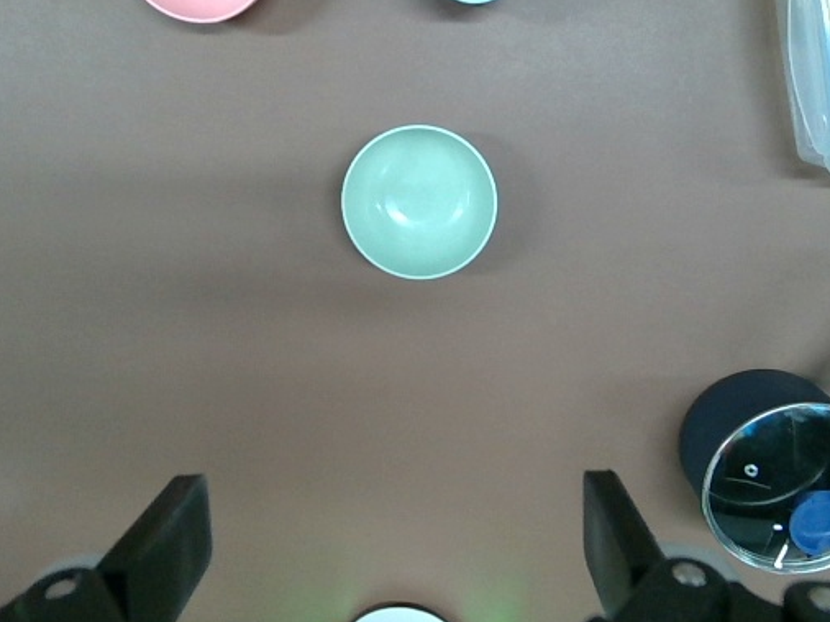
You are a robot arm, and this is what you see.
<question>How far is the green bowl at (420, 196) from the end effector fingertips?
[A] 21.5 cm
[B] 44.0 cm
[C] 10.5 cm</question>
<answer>B</answer>
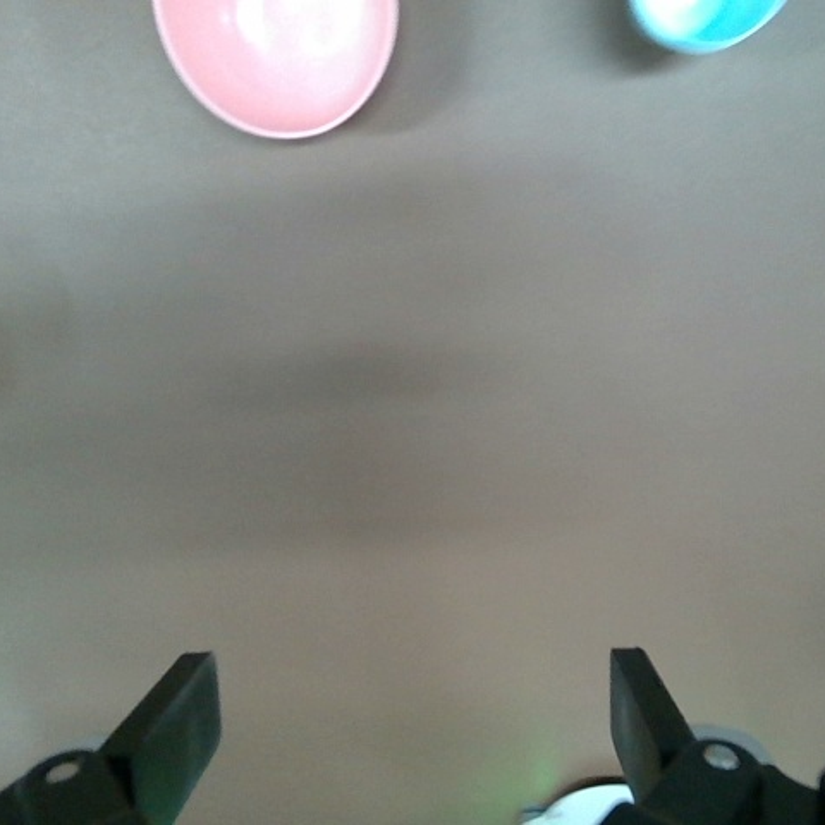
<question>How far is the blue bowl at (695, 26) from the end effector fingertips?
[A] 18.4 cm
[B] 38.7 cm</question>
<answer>B</answer>
